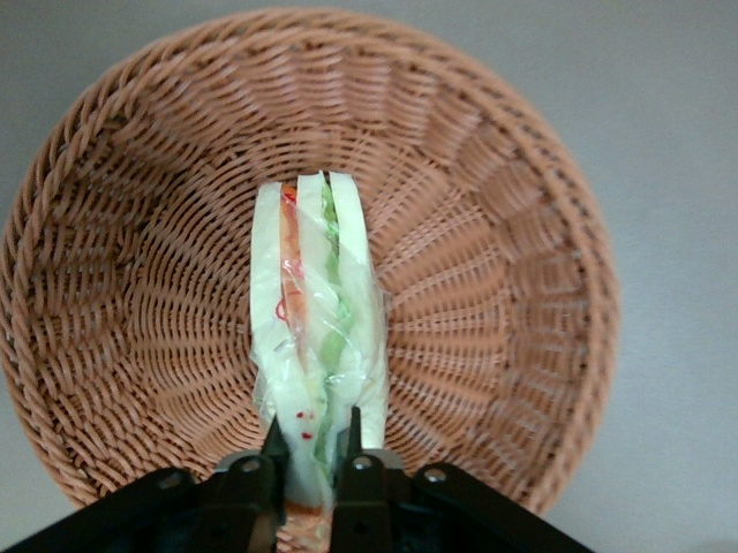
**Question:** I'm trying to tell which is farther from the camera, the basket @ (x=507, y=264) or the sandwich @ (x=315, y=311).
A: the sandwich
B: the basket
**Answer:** B: the basket

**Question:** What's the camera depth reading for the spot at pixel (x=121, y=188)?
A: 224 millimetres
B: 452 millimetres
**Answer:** A: 224 millimetres

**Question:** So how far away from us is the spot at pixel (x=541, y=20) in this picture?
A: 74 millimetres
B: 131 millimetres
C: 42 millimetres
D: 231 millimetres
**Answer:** D: 231 millimetres

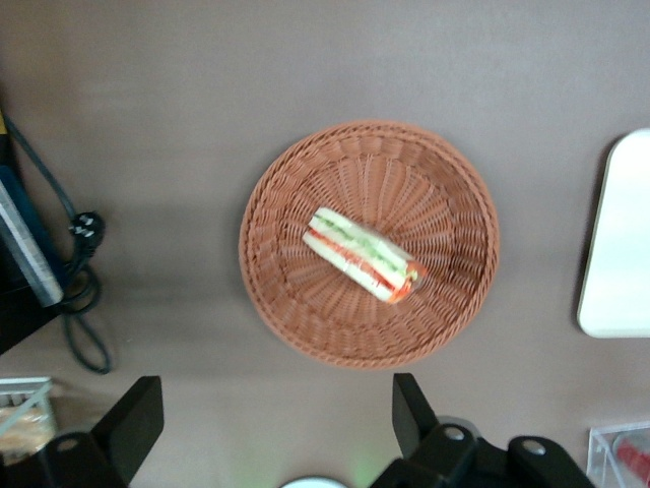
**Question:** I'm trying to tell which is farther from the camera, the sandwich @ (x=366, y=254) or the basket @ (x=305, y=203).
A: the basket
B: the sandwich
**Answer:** A: the basket

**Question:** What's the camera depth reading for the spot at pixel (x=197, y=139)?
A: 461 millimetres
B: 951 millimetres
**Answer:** A: 461 millimetres

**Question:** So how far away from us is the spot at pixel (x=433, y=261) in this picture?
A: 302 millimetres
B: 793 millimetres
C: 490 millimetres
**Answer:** C: 490 millimetres

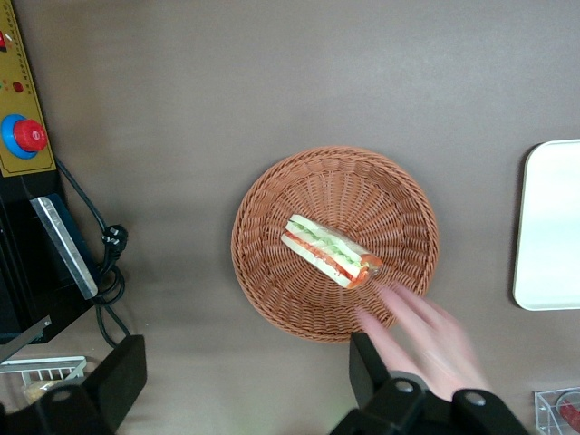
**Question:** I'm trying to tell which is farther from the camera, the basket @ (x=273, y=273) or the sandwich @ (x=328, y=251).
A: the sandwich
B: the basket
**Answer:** B: the basket

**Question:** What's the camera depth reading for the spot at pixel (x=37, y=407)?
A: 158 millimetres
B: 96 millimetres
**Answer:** B: 96 millimetres

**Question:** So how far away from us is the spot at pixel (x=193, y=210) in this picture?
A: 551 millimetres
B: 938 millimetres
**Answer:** A: 551 millimetres

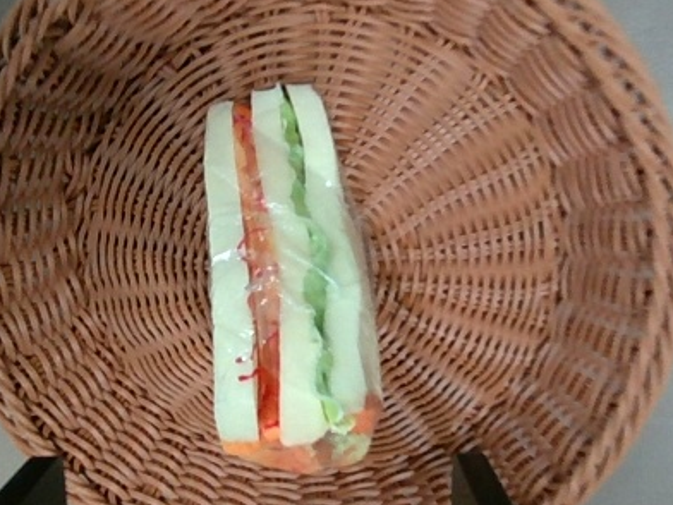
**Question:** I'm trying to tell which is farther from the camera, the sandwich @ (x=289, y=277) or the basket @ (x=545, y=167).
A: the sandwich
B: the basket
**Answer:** B: the basket

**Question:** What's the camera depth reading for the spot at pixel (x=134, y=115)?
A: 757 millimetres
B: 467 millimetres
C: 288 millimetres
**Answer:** C: 288 millimetres

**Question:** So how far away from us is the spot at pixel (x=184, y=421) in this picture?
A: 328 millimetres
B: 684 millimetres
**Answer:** A: 328 millimetres

